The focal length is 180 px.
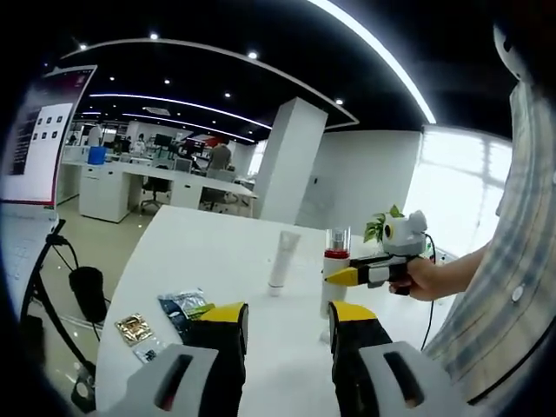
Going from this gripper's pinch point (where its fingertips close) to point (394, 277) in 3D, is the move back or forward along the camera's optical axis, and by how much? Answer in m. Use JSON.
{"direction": "forward", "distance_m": 0.119}

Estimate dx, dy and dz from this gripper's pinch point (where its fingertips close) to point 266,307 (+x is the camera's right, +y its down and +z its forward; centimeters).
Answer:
(-4.7, 16.6, 29.0)

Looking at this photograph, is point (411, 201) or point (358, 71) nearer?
point (358, 71)

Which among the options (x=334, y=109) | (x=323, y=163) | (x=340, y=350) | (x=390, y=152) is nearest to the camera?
(x=340, y=350)

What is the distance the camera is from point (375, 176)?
9.049ft

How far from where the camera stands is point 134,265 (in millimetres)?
355

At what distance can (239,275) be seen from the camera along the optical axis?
519mm

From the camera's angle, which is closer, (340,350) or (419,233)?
(340,350)

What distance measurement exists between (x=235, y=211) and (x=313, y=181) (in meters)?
1.836

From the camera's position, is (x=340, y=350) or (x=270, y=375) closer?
(x=340, y=350)

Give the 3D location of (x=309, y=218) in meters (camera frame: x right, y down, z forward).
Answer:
(0.504, -0.032, 3.960)

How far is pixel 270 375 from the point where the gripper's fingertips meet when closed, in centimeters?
23.6

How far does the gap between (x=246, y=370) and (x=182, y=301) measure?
7.99 inches

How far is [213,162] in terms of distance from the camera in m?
3.433

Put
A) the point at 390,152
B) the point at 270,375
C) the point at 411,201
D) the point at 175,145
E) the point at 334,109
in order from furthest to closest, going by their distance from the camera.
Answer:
the point at 175,145 > the point at 334,109 > the point at 390,152 > the point at 411,201 > the point at 270,375

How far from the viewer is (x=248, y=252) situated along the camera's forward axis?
2.282 ft

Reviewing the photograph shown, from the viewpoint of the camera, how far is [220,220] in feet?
3.185

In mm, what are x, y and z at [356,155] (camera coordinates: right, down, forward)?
(1324, -1224, 3138)

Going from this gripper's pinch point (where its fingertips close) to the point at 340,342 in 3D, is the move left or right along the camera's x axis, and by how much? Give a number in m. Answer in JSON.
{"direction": "right", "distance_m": 0.029}

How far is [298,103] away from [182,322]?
3151 millimetres

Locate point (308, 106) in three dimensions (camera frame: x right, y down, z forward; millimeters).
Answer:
(379, -1920, 2667)

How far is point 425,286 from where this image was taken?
0.752 ft

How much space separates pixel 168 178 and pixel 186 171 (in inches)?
69.39

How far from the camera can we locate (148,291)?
30.5cm

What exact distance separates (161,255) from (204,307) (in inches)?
9.74

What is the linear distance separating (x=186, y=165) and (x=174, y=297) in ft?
12.896

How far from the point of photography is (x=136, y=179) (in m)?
2.123
